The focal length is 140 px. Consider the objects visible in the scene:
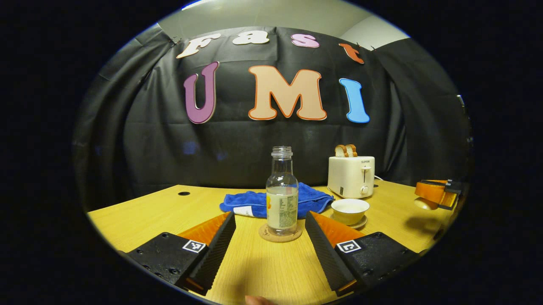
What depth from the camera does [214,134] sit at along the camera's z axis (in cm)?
55.2

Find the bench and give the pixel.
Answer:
(140, 218)

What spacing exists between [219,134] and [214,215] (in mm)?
380

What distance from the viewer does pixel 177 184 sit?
0.570 metres

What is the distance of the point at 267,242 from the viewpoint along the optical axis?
0.208m

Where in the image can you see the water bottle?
(282, 199)

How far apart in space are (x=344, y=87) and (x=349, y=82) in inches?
2.44

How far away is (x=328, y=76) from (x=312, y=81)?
0.382 feet

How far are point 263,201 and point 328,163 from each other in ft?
1.165

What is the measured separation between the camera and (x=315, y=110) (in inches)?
21.77

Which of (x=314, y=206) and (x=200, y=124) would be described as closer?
(x=314, y=206)

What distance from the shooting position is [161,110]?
0.504m

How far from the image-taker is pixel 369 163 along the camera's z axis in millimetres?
354

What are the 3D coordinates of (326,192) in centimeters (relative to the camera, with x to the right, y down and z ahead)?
(23.1, 18.3, 51.9)

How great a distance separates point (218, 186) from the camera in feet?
1.963

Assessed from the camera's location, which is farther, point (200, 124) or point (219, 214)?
point (200, 124)

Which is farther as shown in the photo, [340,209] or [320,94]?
[320,94]

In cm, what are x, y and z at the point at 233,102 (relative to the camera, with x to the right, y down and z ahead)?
(-16.6, -25.4, 53.6)

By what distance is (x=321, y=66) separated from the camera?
21.48 inches
